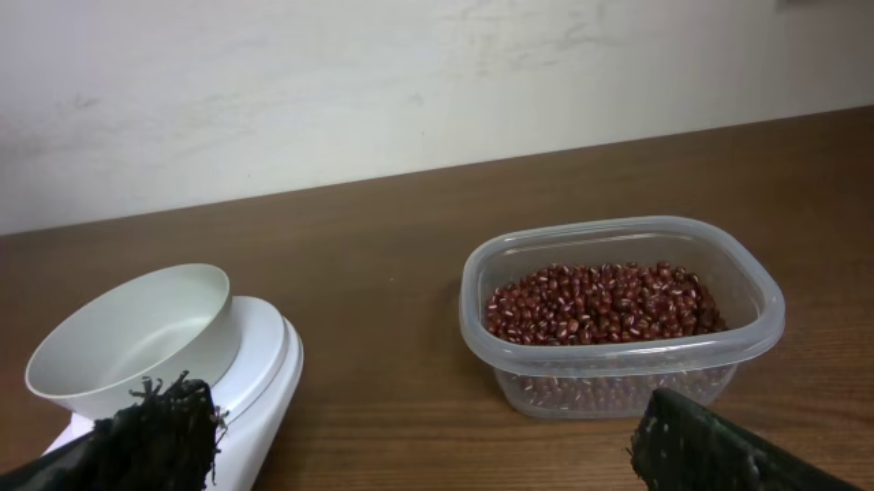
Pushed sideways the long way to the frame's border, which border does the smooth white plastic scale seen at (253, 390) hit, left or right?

right

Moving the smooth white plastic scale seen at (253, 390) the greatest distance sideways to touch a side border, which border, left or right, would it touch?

right

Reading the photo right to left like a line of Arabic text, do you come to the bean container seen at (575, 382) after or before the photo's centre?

before

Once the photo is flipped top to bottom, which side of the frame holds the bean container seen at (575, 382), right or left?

right

